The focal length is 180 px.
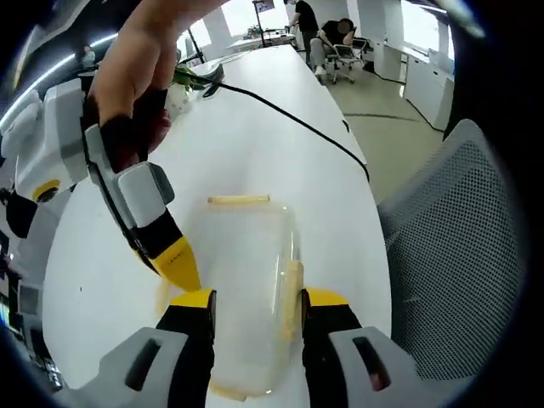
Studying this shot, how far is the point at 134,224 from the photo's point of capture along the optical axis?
7.5cm

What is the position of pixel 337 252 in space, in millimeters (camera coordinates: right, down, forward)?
(82, 55, 195)

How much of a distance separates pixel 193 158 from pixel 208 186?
0.335 ft

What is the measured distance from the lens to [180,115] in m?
0.510

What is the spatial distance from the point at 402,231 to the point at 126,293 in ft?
1.419

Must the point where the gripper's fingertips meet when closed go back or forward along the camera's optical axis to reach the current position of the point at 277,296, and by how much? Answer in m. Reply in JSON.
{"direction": "forward", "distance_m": 0.058}

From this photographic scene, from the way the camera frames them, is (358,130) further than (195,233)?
Yes

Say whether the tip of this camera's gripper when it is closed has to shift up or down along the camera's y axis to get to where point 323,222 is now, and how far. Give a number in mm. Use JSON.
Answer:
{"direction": "up", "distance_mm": 30}

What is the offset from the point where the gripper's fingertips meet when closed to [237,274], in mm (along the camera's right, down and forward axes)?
(-33, 32, 79)

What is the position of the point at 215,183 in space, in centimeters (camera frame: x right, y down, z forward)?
(-8.6, -3.8, 29.0)

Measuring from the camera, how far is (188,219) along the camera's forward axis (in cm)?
26.1

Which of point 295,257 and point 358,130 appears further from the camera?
point 358,130

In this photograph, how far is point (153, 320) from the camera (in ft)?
0.591

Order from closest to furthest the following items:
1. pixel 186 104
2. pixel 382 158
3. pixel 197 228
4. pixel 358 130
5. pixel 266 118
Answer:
pixel 197 228, pixel 266 118, pixel 186 104, pixel 382 158, pixel 358 130

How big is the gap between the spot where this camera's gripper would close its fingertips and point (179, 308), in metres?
0.065

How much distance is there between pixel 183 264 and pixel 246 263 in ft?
0.395

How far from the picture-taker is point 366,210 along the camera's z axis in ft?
0.704

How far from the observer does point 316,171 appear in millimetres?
265

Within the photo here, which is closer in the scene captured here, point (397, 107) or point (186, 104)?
point (186, 104)

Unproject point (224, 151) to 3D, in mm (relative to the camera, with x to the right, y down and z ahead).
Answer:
(-82, -105, 332)

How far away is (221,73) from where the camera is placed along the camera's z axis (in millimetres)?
600

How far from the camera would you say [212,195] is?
27.6 cm

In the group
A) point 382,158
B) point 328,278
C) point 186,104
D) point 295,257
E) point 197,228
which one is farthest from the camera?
point 382,158

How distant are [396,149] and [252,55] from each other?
1375 millimetres

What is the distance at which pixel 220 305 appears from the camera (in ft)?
0.608

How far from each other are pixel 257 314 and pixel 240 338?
0.036 metres

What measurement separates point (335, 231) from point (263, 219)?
0.093m
